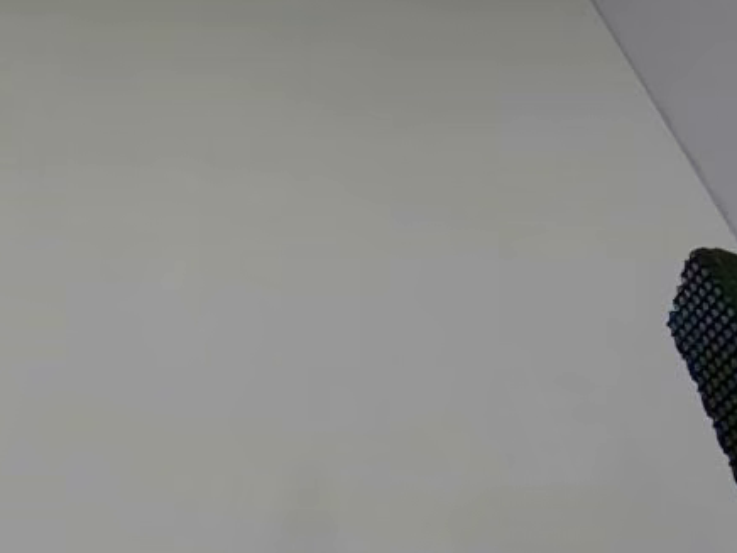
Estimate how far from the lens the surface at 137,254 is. about 453 millimeters
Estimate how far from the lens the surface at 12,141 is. about 512 millimeters
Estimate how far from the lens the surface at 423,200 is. about 524 millimeters
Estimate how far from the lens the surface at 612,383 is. about 441 millimeters
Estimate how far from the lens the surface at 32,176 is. about 491 millimeters
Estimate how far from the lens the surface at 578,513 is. about 378 millimeters
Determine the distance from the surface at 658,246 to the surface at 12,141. about 303 millimeters
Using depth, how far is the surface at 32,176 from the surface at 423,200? about 180 millimeters
